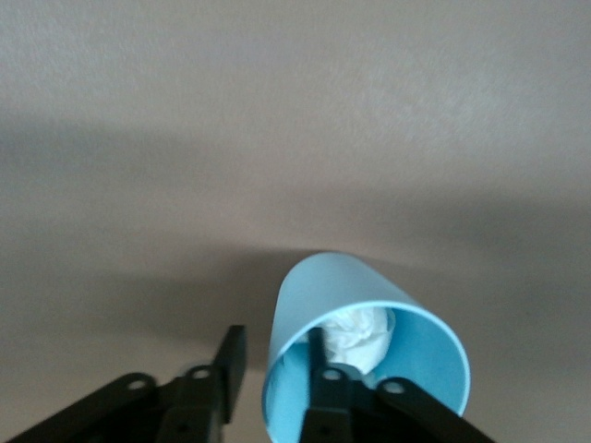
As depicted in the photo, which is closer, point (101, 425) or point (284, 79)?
point (101, 425)

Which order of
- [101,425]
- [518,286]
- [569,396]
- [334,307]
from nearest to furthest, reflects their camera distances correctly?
1. [101,425]
2. [334,307]
3. [518,286]
4. [569,396]

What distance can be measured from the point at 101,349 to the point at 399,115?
0.681 feet

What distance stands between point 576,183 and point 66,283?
0.942ft

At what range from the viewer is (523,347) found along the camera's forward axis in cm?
22.6

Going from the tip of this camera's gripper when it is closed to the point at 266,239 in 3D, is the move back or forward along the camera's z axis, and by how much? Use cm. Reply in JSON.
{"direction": "forward", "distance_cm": 2.9}

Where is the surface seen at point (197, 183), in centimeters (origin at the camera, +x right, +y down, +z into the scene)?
(-5.2, -2.2, 18.2)

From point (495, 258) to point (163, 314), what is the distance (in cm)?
19.3

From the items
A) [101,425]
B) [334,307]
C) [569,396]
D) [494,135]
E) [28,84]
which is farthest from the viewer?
[569,396]

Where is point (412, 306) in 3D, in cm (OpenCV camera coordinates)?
(4.3, 3.1, 13.4)

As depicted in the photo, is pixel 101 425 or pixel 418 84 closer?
pixel 101 425

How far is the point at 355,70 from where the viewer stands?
0.572 ft

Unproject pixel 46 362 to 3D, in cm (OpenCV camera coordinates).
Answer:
(-14.2, 7.7, 20.1)

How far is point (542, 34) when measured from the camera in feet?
0.58

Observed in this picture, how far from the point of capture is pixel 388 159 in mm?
187

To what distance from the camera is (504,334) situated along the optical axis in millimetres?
222

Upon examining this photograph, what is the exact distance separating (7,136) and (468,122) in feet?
0.75

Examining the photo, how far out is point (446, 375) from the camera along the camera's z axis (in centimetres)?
14.5

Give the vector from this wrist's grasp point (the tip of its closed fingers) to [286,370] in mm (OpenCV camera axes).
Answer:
(5, 7, 6)

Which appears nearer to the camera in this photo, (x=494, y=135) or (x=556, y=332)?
(x=494, y=135)

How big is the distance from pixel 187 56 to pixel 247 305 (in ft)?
0.43

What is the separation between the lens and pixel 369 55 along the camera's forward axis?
0.568 feet

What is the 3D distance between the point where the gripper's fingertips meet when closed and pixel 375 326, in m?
0.05

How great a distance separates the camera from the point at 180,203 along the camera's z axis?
18.4 cm

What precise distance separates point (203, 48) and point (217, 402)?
0.15 meters

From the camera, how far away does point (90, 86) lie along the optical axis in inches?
6.53

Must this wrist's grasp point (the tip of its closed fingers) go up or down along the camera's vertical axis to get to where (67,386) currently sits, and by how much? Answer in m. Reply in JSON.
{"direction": "down", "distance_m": 0.031}
